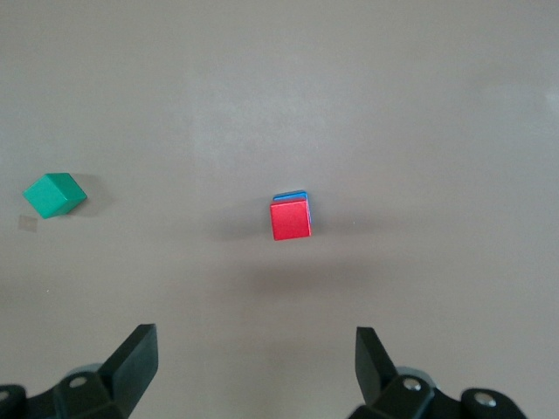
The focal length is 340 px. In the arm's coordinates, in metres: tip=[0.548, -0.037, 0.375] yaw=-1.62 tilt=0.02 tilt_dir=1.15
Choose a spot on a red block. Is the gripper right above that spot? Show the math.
Red block: at (290, 219)
Where the gripper would land: (275, 232)
Gap right in the image ≈ 0.021 m
Gap up in the image ≈ 0.017 m
Image right, in the arm's axes = (cos(yaw), sin(yaw)) = (cos(-1.62), sin(-1.62)) = (-0.049, -0.999)
Image up, in the arm's axes = (-sin(yaw), cos(yaw)) = (0.999, -0.049)
Move = gap right · image right + gap up · image up = 0.021 · (-0.049, -0.999) + 0.017 · (0.999, -0.049) = (0.016, -0.022) m
New position = tip + move = (0.548, -0.037) + (0.016, -0.022) = (0.564, -0.059) m
Distance to move = √(0.016² + (-0.022)²) = 0.027 m
Lined up (within 0.02 m)? 0.027 ≥ 0.02, so no
